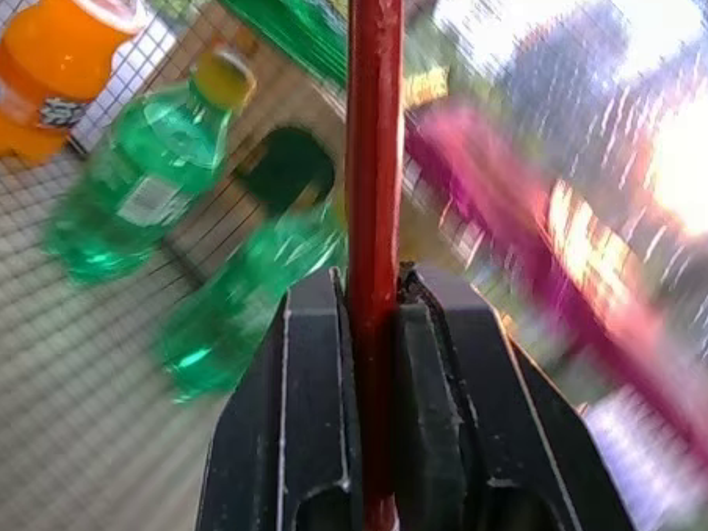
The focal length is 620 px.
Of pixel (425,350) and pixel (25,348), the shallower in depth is pixel (425,350).
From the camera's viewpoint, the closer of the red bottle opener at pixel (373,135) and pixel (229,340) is the red bottle opener at pixel (373,135).
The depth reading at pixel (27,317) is 31.0 cm.
